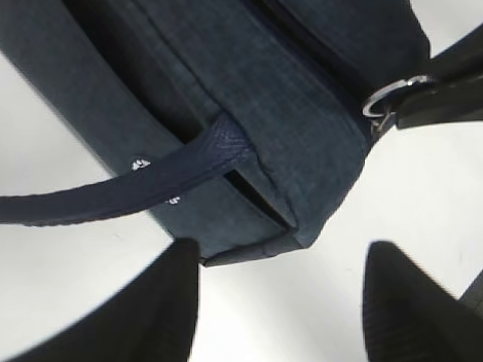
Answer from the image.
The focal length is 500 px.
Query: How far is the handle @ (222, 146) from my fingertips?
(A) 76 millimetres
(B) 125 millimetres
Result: (A) 76 millimetres
